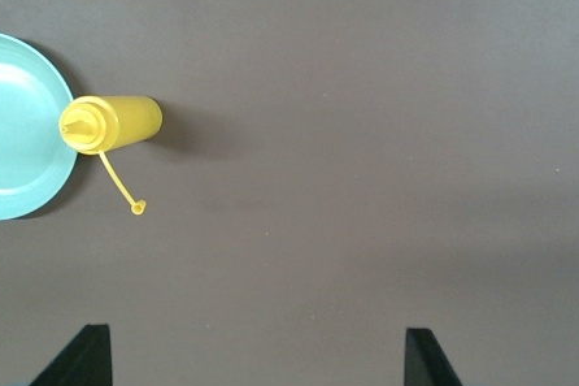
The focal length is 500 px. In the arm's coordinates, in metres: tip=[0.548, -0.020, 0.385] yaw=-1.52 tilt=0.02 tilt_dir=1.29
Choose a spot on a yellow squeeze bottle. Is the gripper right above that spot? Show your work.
Yellow squeeze bottle: at (98, 126)
Spot straight below the gripper: (289, 171)
Gap right in the image ≈ -0.146 m
Gap up in the image ≈ 0.058 m
Image right, in the arm's axes = (cos(yaw), sin(yaw)) = (cos(-1.52), sin(-1.52)) = (0.051, -0.999)
Image up, in the arm's axes = (-sin(yaw), cos(yaw)) = (0.999, 0.051)
Move = gap right * image right + gap up * image up = -0.146 * (0.051, -0.999) + 0.058 * (0.999, 0.051) = (0.050, 0.149) m
Goal = tip + move = (0.548, -0.020) + (0.050, 0.149) = (0.598, 0.129) m
Length of the move = sqrt(0.050^2 + 0.149^2) = 0.157 m
Lined up (within 0.02 m)? 0.157 >= 0.02, so no
